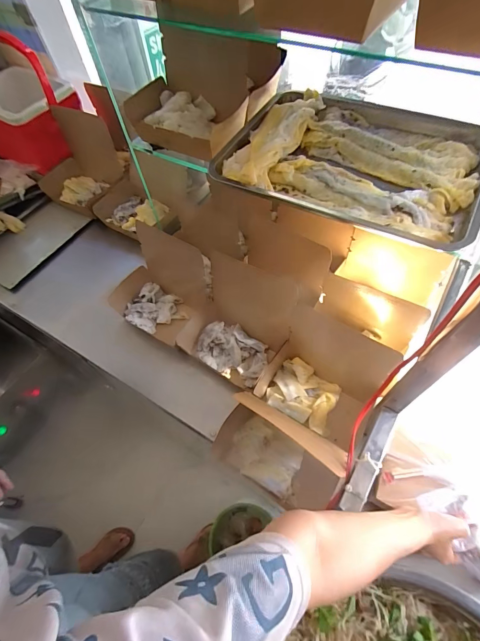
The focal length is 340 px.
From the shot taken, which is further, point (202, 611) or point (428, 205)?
point (428, 205)

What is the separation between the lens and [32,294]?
0.827 meters

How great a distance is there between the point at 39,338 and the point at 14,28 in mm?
880

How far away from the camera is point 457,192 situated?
470 mm

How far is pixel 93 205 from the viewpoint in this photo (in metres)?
0.856

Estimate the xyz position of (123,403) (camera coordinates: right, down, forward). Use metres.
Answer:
(-0.456, 0.326, 1.329)

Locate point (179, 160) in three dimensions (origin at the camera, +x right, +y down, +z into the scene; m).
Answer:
(-0.106, -0.278, 0.592)

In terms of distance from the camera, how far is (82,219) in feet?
3.013

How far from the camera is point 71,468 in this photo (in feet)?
4.170

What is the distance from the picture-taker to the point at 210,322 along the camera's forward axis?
0.705 m

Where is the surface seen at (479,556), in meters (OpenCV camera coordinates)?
(0.339, 0.335, 0.481)

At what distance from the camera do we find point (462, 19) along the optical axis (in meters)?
0.288

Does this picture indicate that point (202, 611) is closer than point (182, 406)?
Yes

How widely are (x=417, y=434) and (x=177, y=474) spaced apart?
100.7cm

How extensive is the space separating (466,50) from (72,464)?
149.7cm

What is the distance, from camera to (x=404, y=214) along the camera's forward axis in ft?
1.482

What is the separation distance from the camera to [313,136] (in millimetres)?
571

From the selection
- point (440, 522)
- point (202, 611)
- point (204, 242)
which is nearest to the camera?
point (202, 611)

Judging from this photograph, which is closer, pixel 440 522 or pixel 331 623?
pixel 331 623

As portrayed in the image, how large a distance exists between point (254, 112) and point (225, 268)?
28.6 cm

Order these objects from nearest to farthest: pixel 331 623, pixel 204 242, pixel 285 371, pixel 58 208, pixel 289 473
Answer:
1. pixel 331 623
2. pixel 289 473
3. pixel 285 371
4. pixel 204 242
5. pixel 58 208

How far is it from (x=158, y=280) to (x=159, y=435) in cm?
80.9

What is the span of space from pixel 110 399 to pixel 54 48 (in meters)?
1.170
